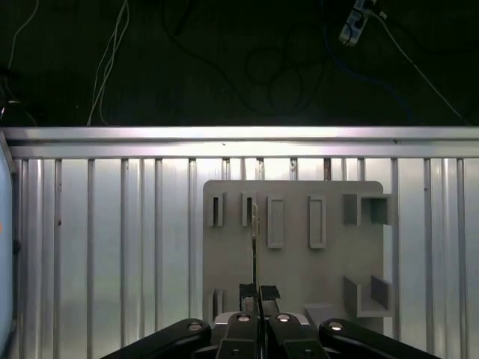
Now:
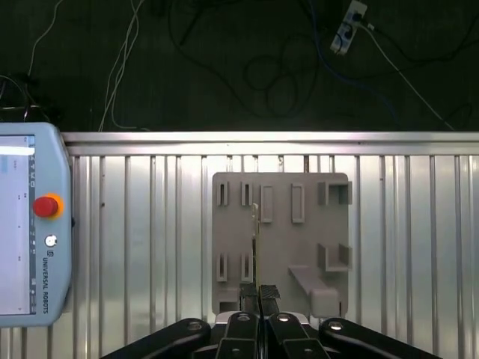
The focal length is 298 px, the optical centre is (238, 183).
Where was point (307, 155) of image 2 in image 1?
[328, 158]
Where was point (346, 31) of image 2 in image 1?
[356, 19]
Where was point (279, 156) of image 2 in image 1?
[291, 159]
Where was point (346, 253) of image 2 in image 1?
[384, 292]
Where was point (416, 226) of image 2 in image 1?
[473, 251]
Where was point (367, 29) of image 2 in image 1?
[380, 17]
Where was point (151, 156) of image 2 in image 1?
[123, 159]
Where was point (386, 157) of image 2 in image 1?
[432, 160]
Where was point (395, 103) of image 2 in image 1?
[410, 99]
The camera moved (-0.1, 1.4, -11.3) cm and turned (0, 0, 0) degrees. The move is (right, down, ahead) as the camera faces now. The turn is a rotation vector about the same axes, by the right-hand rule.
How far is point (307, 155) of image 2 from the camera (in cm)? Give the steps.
Match in image 1: (328, 158)
Lens distortion: small
With the camera's turn undone = (328, 158) rotated by (0, 0, 0) degrees = (328, 158)
Shift in x = 328 - 307 = 21 px
Pixels from centre = 328 - 238 = 90 px
Depth = (focal length * move right - pixels from centre * move ahead) / shift = (298 * (-0.1) - 90 * (-11.3)) / 21 = (-29.8 - (-1017)) / 21 = 987.2 / 21 = 47.0 cm
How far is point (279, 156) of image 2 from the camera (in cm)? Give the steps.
Match in image 1: (291, 159)
Lens distortion: small
With the camera's turn undone = (291, 159) rotated by (0, 0, 0) degrees = (291, 159)
Shift in x = 291 - 279 = 12 px
Pixels from centre = 291 - 238 = 53 px
Depth = (focal length * move right - pixels from centre * move ahead) / shift = (298 * (-0.1) - 53 * (-11.3)) / 12 = (-29.8 - (-598.9)) / 12 = 569.1 / 12 = 47.4 cm
